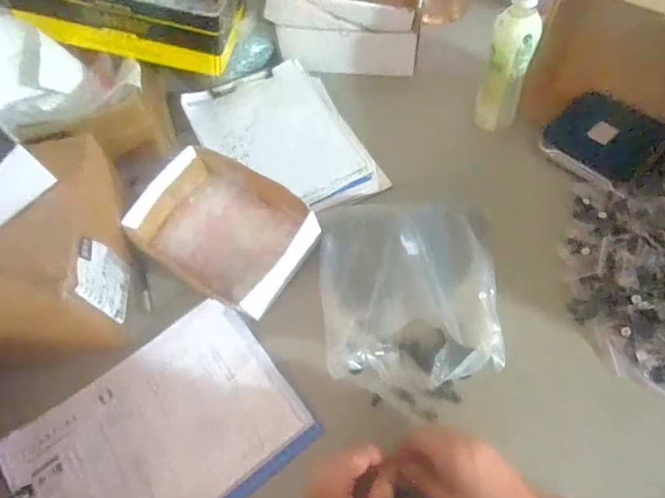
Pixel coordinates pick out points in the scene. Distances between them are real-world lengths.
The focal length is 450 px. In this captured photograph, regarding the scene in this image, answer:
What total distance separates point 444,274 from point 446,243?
1.78 inches

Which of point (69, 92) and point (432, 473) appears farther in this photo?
point (69, 92)

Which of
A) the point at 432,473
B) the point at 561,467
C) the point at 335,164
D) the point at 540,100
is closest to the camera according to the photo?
the point at 432,473

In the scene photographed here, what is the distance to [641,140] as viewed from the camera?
62.2 centimetres

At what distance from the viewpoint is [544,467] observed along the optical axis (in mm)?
464

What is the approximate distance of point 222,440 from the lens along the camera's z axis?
0.506 metres

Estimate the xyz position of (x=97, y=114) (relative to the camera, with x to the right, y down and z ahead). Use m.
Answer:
(-0.316, -0.182, 0.622)

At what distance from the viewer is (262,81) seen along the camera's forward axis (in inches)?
31.25

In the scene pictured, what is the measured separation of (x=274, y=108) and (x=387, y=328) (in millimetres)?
442

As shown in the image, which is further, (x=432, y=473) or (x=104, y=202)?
(x=104, y=202)

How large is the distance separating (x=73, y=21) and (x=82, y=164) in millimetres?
251

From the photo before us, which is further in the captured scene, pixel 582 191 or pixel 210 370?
pixel 582 191

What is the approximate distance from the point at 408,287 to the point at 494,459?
19.4cm

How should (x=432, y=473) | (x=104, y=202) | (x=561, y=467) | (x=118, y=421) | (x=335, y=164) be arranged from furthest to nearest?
1. (x=335, y=164)
2. (x=104, y=202)
3. (x=118, y=421)
4. (x=561, y=467)
5. (x=432, y=473)

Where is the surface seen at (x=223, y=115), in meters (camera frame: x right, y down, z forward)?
(-0.179, -0.221, 0.755)

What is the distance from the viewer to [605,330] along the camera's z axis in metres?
0.522

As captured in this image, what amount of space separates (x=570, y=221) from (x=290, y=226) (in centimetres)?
39.3

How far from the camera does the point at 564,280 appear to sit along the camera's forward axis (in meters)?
0.566

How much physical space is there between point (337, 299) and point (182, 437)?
0.777ft

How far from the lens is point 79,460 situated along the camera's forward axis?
50.8 cm

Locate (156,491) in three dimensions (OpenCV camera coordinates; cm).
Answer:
(-19.1, 26.4, 48.5)

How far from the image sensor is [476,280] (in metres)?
0.524

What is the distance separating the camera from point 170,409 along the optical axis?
1.728ft
